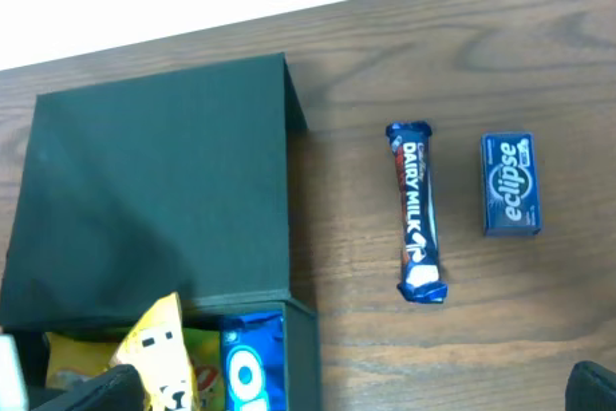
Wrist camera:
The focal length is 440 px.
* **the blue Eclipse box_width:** 0.039 m
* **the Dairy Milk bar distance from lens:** 0.317 m
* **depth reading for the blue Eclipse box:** 0.320 m
